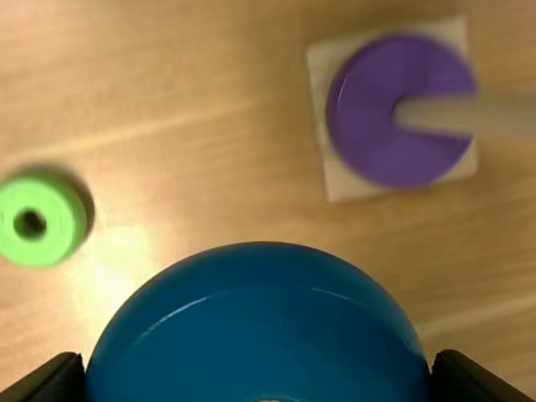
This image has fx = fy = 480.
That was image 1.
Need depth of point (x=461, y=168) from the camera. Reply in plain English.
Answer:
It's about 0.27 metres away.
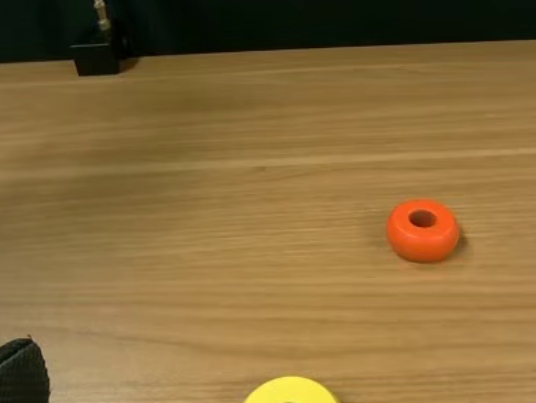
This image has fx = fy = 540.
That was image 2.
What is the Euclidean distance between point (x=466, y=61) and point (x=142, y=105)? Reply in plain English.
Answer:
Estimated: 0.34 metres.
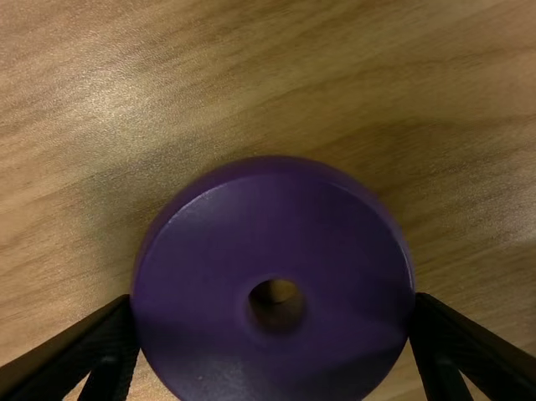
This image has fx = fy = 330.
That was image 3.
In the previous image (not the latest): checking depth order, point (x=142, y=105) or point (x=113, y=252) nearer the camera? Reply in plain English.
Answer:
Point (x=113, y=252).
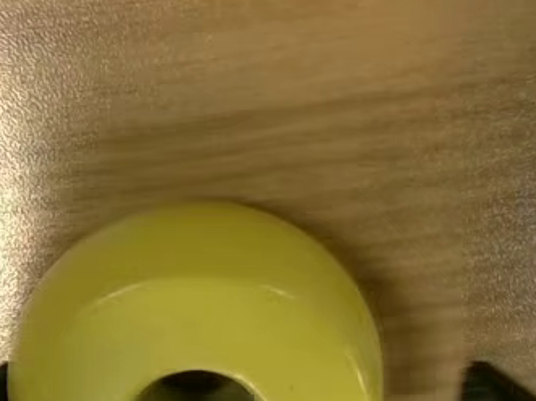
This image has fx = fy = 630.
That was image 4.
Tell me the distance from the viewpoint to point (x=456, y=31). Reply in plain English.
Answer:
Approximately 0.08 metres.
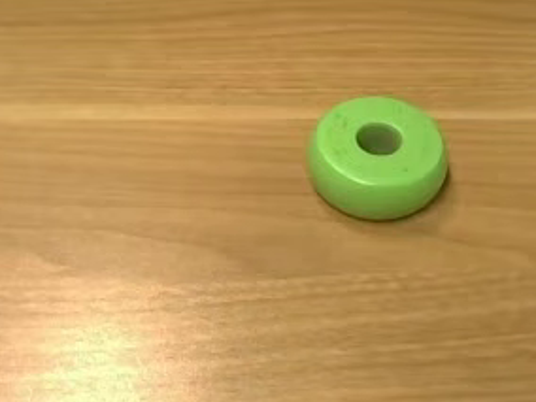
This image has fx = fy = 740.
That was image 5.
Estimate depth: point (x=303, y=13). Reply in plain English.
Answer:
Depth: 0.36 metres.
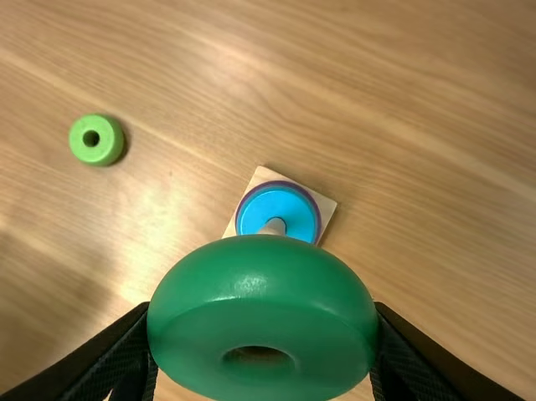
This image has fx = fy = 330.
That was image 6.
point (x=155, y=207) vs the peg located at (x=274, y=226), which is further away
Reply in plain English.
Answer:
Point (x=155, y=207), I'd say.
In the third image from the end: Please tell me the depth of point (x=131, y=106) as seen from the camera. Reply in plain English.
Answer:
Roughly 0.08 metres.
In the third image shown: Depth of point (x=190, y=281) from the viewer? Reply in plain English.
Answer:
The camera is 0.08 metres from point (x=190, y=281).
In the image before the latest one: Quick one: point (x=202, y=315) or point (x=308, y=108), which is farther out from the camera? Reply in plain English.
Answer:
The farther one is point (x=308, y=108).
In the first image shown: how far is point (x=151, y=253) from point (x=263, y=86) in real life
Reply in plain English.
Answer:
0.12 metres
